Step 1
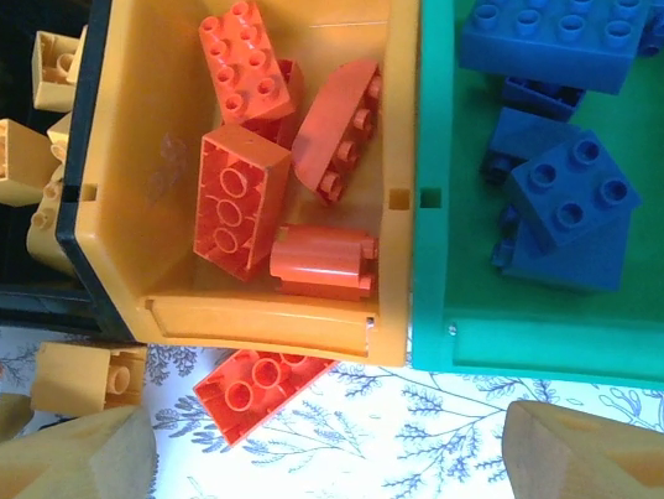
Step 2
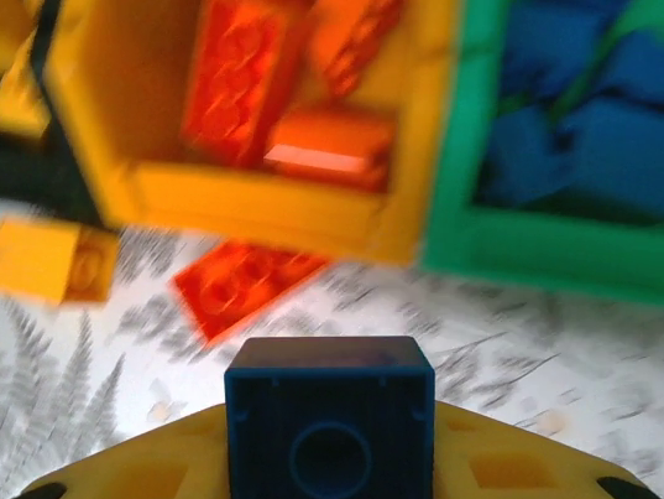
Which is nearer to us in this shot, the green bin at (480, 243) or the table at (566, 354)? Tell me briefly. The nearer one is the green bin.
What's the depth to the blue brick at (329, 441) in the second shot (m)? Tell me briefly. Looks like 0.08 m.
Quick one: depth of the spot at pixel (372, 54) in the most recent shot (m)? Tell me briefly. Roughly 0.20 m.
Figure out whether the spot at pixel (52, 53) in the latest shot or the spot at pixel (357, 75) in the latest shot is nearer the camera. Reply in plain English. Going with the spot at pixel (52, 53) in the latest shot.
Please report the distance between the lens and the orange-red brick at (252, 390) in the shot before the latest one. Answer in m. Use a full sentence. The orange-red brick at (252, 390) in the shot before the latest one sits about 0.21 m away.
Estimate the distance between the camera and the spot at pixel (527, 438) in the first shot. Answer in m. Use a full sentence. The spot at pixel (527, 438) in the first shot sits about 0.08 m away.
